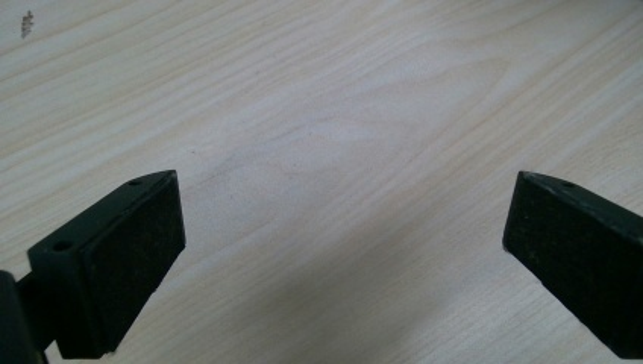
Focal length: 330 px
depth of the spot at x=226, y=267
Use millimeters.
Around 132mm
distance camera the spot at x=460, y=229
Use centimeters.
Around 13.3cm
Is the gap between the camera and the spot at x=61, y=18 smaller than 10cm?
Nope
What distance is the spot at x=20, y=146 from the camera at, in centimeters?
Around 14.8cm
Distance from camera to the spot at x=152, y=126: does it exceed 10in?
Nope
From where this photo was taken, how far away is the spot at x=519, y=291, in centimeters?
Around 12.7cm
